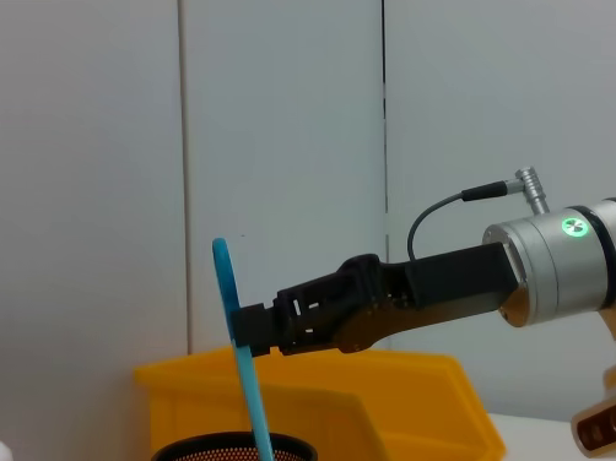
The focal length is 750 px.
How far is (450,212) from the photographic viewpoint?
36.29 inches

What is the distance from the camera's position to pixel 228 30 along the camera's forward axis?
0.655 meters

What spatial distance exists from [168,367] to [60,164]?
0.165 m

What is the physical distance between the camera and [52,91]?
19.01 inches

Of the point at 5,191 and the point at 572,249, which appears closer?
the point at 572,249

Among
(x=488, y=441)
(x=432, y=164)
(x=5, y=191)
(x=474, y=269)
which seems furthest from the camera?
(x=432, y=164)

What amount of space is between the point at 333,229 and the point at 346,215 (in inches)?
1.56

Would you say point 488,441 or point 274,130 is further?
point 274,130

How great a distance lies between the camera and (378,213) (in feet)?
3.063

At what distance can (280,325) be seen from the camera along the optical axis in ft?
1.243

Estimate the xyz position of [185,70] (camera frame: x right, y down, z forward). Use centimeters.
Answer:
(-9.8, -12.9, 60.1)

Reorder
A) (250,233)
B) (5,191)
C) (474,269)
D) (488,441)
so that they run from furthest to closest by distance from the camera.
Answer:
(250,233) > (488,441) > (5,191) > (474,269)

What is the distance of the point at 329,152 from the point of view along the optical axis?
2.693ft

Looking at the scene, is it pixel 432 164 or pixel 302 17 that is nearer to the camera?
pixel 302 17

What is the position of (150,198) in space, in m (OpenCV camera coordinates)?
(-0.119, -0.025, 0.561)

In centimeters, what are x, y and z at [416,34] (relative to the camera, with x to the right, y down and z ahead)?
(13.3, -24.2, 93.4)

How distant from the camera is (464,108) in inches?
35.82

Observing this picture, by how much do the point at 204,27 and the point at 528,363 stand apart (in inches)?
21.07

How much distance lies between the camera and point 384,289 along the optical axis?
0.368 meters

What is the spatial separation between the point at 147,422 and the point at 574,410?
51.8 centimetres

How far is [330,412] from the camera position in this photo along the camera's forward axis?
0.438 meters

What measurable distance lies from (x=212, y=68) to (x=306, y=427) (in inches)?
12.80

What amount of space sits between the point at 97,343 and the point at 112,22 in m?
0.228
